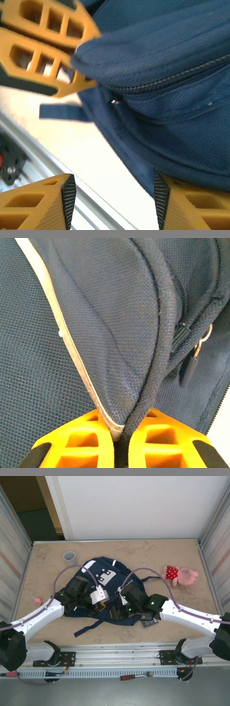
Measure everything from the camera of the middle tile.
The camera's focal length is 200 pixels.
Looking at the image, how far left or right of the fingertips is the navy backpack located at (18, 349)?
=> Close to 6.6 centimeters left.
Looking at the wrist camera feed, what's the up/down separation between the navy backpack located at (18, 349) and the gripper's pointing line?
=> Move 1.3 centimeters up.
How far does the TCP still need to travel forward to reach the level of the navy backpack located at (18, 349)?
=> Estimated 4.3 centimeters.
